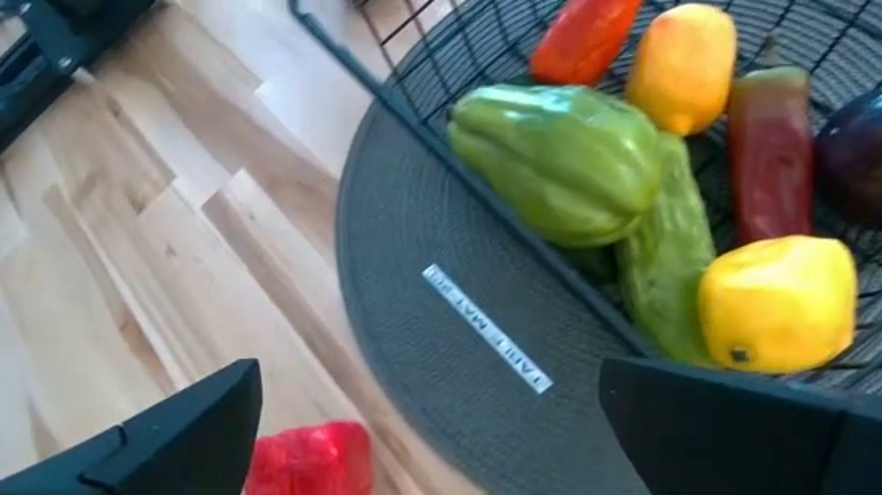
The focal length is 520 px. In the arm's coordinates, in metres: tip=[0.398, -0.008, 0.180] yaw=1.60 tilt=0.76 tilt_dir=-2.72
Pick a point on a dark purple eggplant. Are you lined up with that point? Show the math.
Dark purple eggplant: at (850, 144)
Going straight down, the gripper lands at: (528, 433)
Error right in the picture ≈ 0.150 m
Error up in the picture ≈ 0.115 m
Picture right, in the arm's axes = (cos(yaw), sin(yaw)) = (cos(1.60), sin(1.60)) = (-0.029, 1.000)
Picture up, in the arm's axes = (-sin(yaw), cos(yaw)) = (-1.000, -0.029)
Move = error right × picture right + error up × picture up = 0.150 × (-0.029, 1.000) + 0.115 × (-1.000, -0.029) = (-0.119, 0.147) m
Target = tip + move = (0.398, -0.008) + (-0.119, 0.147) = (0.279, 0.139) m
Distance to move = √((-0.119)² + 0.147²) = 0.189 m
Lined up (within 0.02 m)? 0.189 ≥ 0.02, so no
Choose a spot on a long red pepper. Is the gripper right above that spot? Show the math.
Long red pepper: at (768, 103)
Going straight down, the gripper lands at: (528, 433)
Error right in the picture ≈ 0.129 m
Error up in the picture ≈ 0.147 m
Picture right, in the arm's axes = (cos(yaw), sin(yaw)) = (cos(1.60), sin(1.60)) = (-0.029, 1.000)
Picture up, in the arm's axes = (-sin(yaw), cos(yaw)) = (-1.000, -0.029)
Move = error right × picture right + error up × picture up = 0.129 × (-0.029, 1.000) + 0.147 × (-1.000, -0.029) = (-0.151, 0.125) m
Target = tip + move = (0.398, -0.008) + (-0.151, 0.125) = (0.247, 0.117) m
Distance to move = √((-0.151)² + 0.125²) = 0.196 m
Lined up (within 0.02 m)? 0.196 ≥ 0.02, so no
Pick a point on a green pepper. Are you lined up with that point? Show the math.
Green pepper: at (555, 141)
Going straight down, the gripper lands at: (528, 433)
Error right in the picture ≈ 0.030 m
Error up in the picture ≈ 0.113 m
Picture right, in the arm's axes = (cos(yaw), sin(yaw)) = (cos(1.60), sin(1.60)) = (-0.029, 1.000)
Picture up, in the arm's axes = (-sin(yaw), cos(yaw)) = (-1.000, -0.029)
Move = error right × picture right + error up × picture up = 0.030 × (-0.029, 1.000) + 0.113 × (-1.000, -0.029) = (-0.114, 0.027) m
Target = tip + move = (0.398, -0.008) + (-0.114, 0.027) = (0.284, 0.019) m
Distance to move = √((-0.114)² + 0.027²) = 0.117 m
Lined up (within 0.02 m)? 0.117 ≥ 0.02, so no
